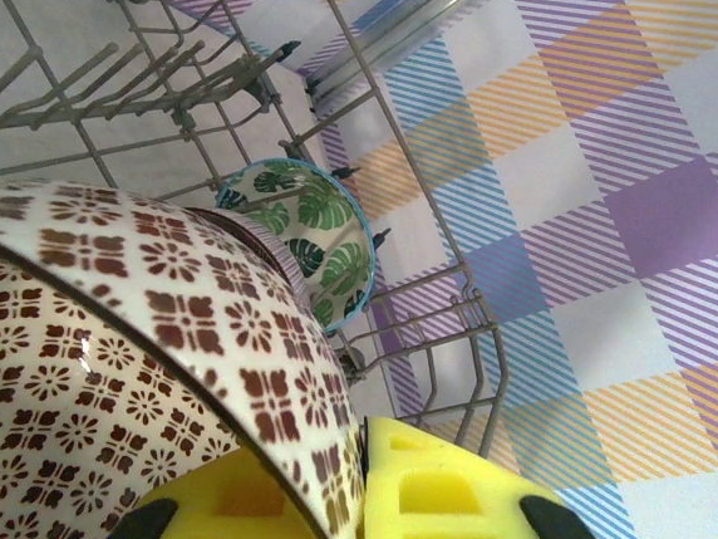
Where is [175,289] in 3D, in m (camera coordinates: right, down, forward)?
(-0.021, 0.002, 0.054)

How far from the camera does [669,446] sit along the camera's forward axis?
1.513 feet

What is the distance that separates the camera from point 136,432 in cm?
13.1

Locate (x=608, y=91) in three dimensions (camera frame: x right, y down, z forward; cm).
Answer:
(24.9, -17.9, 49.7)

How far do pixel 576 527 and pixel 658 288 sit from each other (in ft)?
1.585

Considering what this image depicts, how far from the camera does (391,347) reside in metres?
0.615

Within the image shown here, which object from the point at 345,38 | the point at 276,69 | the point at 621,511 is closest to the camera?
the point at 621,511

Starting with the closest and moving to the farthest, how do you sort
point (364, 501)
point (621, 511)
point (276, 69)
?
point (364, 501) < point (621, 511) < point (276, 69)

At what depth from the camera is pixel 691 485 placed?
0.452 m

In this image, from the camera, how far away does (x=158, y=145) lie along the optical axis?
38.6 centimetres

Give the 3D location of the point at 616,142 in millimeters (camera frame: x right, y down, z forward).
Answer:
(254, -125, 492)

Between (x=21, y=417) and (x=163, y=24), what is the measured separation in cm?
42.1

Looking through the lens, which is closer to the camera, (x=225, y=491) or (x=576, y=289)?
(x=225, y=491)

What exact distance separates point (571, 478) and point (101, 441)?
498 mm

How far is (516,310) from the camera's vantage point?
0.541 metres

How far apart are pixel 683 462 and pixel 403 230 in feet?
1.193

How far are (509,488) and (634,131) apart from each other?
0.512 m

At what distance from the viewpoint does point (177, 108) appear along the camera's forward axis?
0.360 meters

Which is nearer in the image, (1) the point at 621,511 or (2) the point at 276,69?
(1) the point at 621,511

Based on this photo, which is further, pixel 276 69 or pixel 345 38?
pixel 345 38

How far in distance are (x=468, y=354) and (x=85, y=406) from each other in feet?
1.595

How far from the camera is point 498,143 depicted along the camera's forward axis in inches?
21.94

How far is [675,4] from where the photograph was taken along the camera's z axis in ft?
1.535
